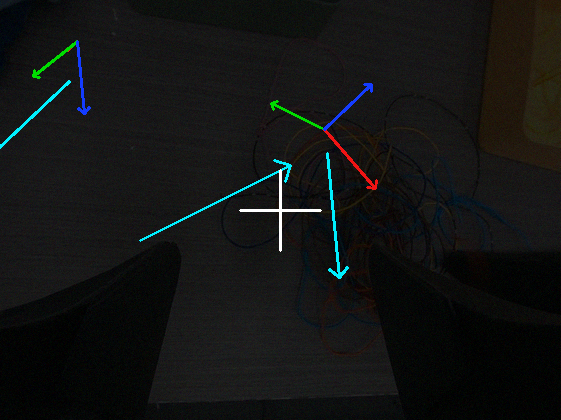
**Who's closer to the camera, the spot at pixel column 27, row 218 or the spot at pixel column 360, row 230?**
the spot at pixel column 27, row 218

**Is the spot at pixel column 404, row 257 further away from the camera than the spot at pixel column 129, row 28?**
no

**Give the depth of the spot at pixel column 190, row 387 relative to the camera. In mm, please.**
296 mm

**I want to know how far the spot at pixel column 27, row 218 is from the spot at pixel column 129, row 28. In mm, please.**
183 mm

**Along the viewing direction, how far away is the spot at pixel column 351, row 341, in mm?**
332 mm

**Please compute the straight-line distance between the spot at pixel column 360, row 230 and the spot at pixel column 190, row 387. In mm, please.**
210 mm

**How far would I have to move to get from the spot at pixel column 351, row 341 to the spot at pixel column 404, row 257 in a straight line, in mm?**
239 mm

